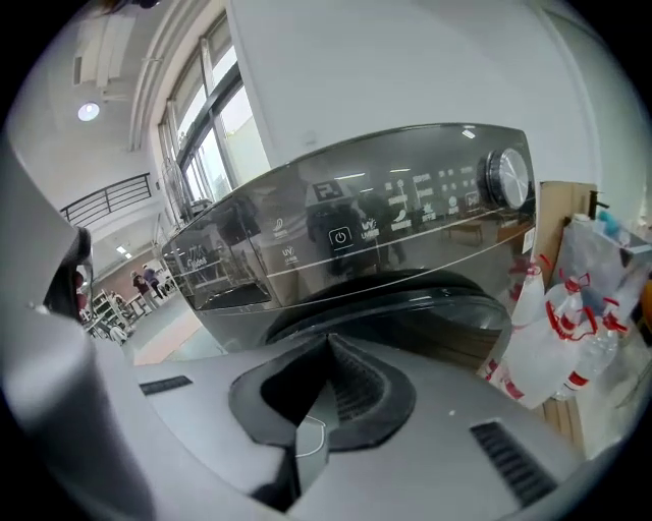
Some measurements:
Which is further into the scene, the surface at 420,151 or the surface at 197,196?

The surface at 197,196

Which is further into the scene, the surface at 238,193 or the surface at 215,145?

The surface at 215,145

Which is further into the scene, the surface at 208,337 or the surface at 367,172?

The surface at 208,337

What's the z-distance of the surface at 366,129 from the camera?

0.708 metres

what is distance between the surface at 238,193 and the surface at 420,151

0.170 metres

